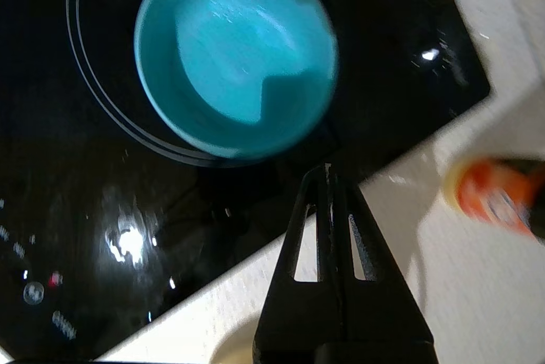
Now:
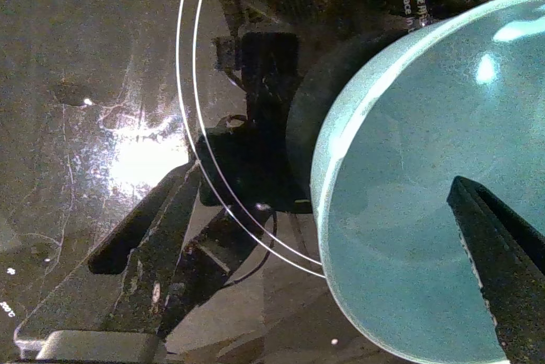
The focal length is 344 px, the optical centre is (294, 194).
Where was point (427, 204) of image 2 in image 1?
[245, 101]
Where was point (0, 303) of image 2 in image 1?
out of view
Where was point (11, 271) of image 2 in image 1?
[1, 204]
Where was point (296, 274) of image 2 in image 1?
[184, 170]
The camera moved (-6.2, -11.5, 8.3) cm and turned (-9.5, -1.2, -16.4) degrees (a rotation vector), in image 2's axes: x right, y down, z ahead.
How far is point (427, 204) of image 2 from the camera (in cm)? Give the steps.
In image 1: (245, 101)
Lens distortion: small
Corrected for the turn = (245, 101) rotated by (9.5, 1.2, 16.4) degrees = (288, 27)
Parallax in y = 27 − 204 = -177 px
Pixels from centre = 27 − 194 = -167 px
Depth = (focal length × move down − pixels from centre × move ahead) ÷ parallax = (344 × (-11.5) − (-167) × 8.3) ÷ (-177) = (-3956 − (-1386.1)) ÷ (-177) = -2569.9 ÷ (-177) = 14.5 cm
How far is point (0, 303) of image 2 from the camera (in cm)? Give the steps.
In image 1: out of view, so can't triangulate
Depth ≈ 14.5 cm
